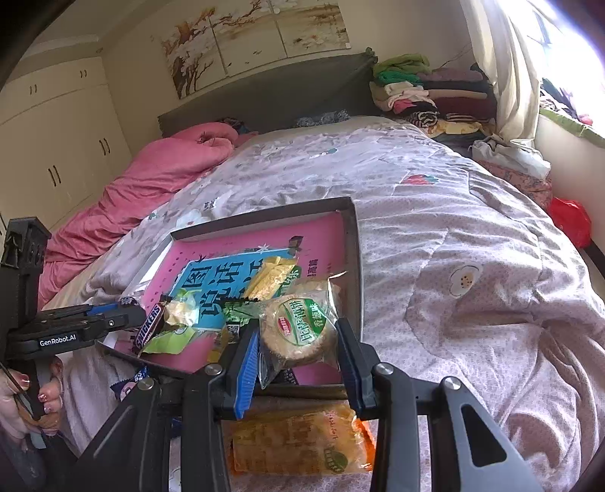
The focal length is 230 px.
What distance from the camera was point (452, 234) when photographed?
8.26 inches

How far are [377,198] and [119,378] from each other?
419mm

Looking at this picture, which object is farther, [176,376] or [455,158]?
[455,158]

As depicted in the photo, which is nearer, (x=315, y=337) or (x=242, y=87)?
(x=315, y=337)

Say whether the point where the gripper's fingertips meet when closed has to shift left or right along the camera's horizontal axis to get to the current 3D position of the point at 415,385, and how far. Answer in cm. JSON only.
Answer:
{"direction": "right", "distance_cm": 4.1}

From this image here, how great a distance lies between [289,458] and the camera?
0.096 metres

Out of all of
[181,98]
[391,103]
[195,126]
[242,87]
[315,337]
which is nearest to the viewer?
[315,337]

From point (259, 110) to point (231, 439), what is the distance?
85.33 inches

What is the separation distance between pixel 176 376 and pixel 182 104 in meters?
2.574

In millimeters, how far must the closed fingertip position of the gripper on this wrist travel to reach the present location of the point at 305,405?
53

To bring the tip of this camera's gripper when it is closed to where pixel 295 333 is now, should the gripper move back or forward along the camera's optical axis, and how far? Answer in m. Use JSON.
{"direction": "back", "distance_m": 0.025}

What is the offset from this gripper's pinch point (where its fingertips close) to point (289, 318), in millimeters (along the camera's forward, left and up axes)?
(-21, 6, 11)

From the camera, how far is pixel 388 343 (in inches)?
6.55

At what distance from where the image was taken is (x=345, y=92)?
150.0cm

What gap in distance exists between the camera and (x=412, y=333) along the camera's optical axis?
16.9 cm

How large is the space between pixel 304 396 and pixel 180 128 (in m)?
2.550

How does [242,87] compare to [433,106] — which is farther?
[242,87]

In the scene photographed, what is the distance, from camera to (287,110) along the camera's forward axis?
5.432 feet

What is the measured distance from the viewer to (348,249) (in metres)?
0.233

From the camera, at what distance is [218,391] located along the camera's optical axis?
6.9cm

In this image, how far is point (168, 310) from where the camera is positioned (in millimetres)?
198

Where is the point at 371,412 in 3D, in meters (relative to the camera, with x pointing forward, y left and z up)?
(0.064, -0.024, -0.049)

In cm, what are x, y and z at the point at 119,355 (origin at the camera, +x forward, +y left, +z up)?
(17.9, 19.3, -9.7)

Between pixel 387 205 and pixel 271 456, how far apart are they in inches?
11.82

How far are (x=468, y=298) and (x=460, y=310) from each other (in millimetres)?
13

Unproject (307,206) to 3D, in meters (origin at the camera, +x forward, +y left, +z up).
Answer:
(0.295, -0.010, 0.076)

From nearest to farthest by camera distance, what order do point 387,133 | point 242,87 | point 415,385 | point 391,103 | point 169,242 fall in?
point 415,385, point 169,242, point 387,133, point 391,103, point 242,87
